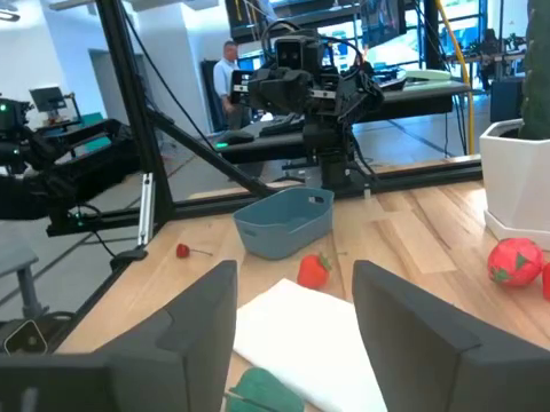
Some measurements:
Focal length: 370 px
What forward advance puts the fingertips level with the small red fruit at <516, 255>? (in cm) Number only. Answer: 23.4
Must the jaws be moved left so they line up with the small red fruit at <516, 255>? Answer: No
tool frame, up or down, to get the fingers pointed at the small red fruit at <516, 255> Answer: down
